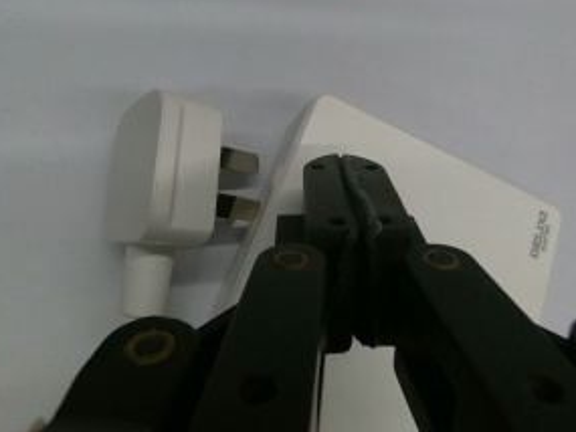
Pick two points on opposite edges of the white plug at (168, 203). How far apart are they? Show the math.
Real size ~ 3.8 cm
Edges: (108, 203), (257, 203)
Size in pixels = 257 - 108 = 149 px
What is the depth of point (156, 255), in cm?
10.3
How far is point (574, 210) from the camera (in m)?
0.164
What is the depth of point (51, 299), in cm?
11.6
